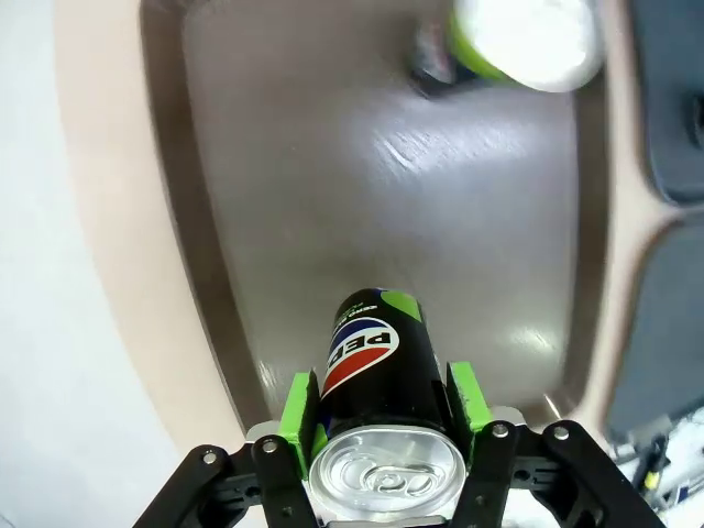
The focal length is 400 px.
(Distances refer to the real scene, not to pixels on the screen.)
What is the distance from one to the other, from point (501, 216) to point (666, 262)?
0.18 metres

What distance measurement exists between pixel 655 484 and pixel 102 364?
97.5 cm

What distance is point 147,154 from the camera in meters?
0.23

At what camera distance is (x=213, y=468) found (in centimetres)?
9.4

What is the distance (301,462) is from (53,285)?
29.0cm

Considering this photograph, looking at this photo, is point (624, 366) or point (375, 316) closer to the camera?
point (375, 316)

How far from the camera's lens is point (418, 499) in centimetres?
10.6

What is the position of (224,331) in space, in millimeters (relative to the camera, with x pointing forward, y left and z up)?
(269, 89, -44)

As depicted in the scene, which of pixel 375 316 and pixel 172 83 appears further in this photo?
pixel 172 83

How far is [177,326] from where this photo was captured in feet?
0.92

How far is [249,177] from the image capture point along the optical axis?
0.792 feet

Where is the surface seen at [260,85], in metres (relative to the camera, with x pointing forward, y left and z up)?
(0.221, 0.056, 0.112)

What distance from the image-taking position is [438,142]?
0.24 metres

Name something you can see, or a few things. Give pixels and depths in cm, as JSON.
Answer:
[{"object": "can", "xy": [380, 369], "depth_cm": 13.3}]

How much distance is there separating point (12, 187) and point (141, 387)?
0.682 ft

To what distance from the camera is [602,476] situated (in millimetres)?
76

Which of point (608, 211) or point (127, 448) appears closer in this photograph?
point (608, 211)

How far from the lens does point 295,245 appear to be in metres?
0.26
